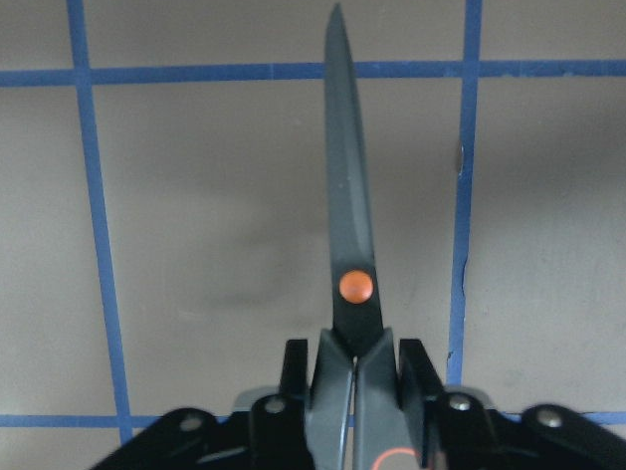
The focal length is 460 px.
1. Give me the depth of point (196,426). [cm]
10.5
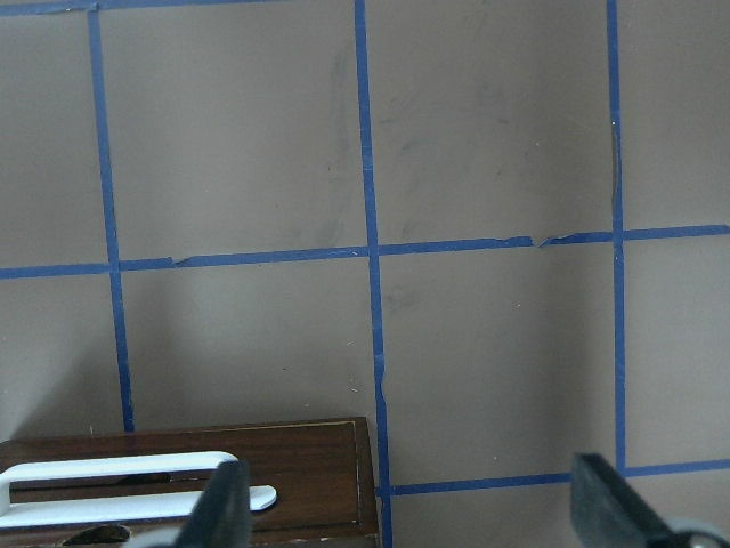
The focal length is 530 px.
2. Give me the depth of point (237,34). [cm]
48.6
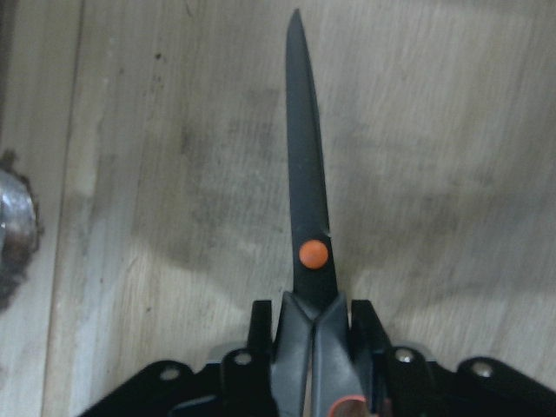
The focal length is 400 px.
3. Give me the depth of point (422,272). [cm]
15.4
